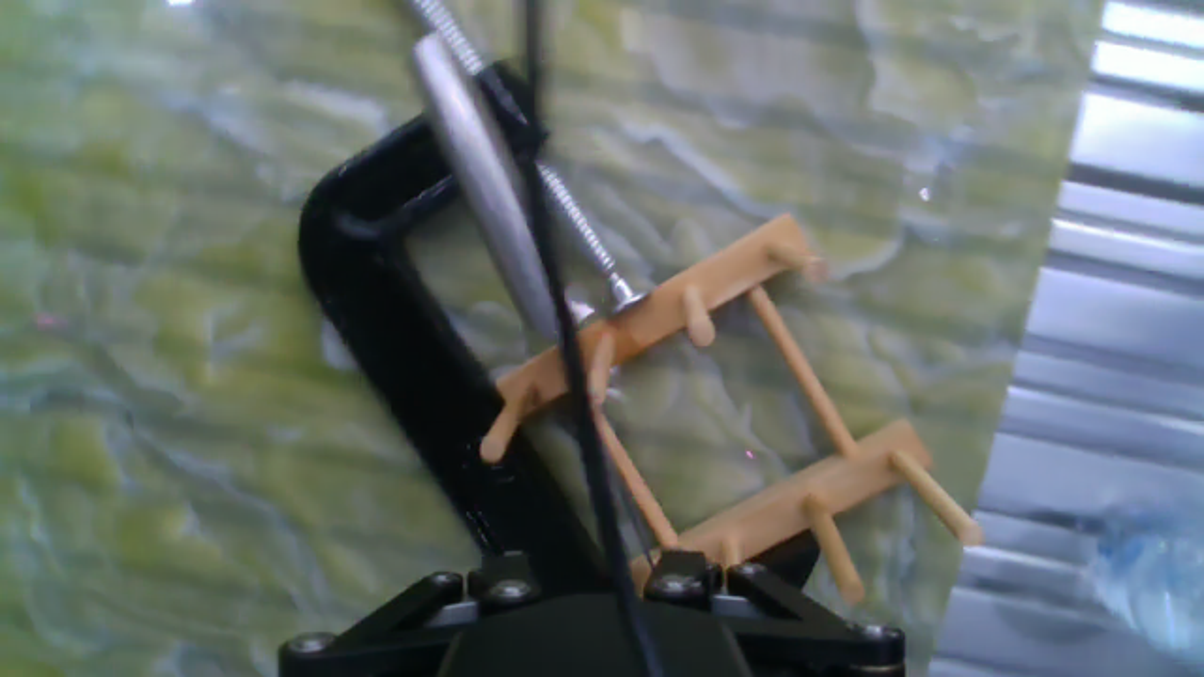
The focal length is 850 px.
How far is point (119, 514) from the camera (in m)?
0.43
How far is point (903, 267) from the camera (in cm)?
39.9
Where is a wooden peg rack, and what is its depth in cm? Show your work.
Pixel: (875, 461)
Edges: (670, 279), (857, 601)
Span in pixels = sqrt((857 - 670)**2 + (601 - 279)**2) = 372 px
Actual span ~ 15.7 cm
Depth = focal length * actual span / span in pixels = 850 * 15.7 / 372 = 35.9 cm
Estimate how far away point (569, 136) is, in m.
0.39
